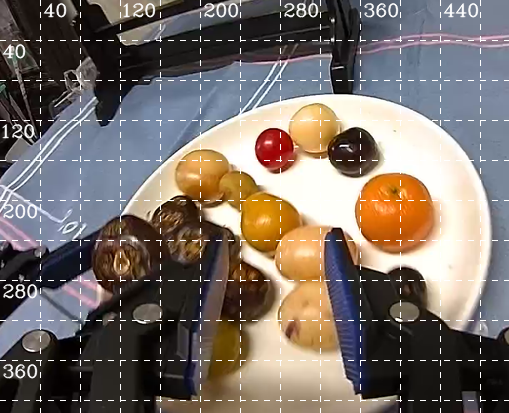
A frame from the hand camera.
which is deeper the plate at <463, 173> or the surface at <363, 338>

plate at <463, 173>

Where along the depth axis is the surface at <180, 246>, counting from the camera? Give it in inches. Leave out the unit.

9.8

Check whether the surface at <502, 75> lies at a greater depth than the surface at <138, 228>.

Yes

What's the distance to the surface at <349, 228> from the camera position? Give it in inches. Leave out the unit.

9.6

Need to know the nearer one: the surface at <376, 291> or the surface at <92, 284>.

surface at <376, 291>

